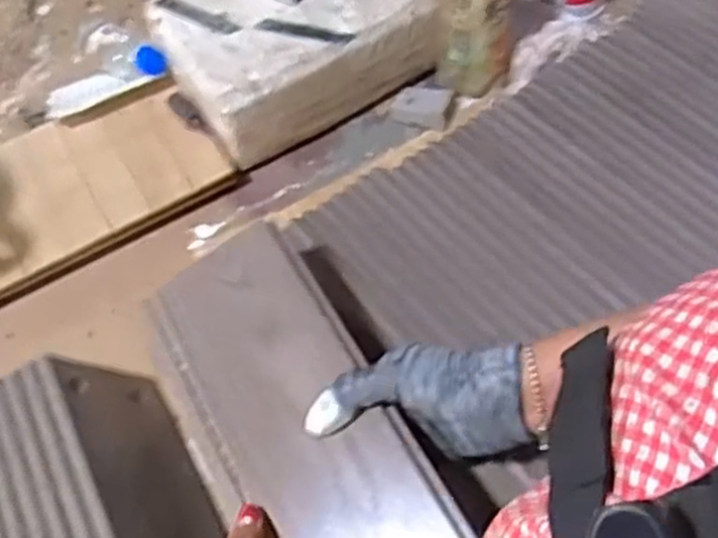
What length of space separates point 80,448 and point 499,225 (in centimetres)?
37.4

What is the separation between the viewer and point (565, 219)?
644mm

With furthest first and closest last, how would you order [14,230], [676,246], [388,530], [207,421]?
1. [14,230]
2. [676,246]
3. [207,421]
4. [388,530]

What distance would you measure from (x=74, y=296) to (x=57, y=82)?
0.310 metres

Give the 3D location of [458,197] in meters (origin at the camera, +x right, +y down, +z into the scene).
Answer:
(0.086, -0.061, 0.672)

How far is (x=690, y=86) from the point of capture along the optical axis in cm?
70.5

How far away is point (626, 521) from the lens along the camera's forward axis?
21.5 centimetres

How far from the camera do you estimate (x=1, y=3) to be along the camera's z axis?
1036 millimetres

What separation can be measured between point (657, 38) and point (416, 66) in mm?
250

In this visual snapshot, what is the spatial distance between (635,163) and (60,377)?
1.659ft

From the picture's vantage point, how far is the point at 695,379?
268mm

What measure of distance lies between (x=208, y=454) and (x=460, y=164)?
33.7cm

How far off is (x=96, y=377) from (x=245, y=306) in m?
0.191

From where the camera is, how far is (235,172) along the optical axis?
827 mm

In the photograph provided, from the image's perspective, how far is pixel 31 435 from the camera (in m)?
0.583

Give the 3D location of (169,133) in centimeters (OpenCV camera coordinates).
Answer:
(-20.3, -14.5, 84.8)

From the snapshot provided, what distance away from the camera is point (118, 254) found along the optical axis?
0.803 meters

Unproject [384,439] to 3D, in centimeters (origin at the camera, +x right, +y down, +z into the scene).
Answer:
(1.6, 10.4, 46.9)

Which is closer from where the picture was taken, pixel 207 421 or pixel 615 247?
pixel 207 421

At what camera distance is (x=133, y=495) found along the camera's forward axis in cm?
57.2

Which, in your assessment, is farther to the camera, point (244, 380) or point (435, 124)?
point (435, 124)

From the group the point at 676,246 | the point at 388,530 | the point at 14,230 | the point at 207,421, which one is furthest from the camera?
the point at 14,230

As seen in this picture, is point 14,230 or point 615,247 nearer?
point 615,247
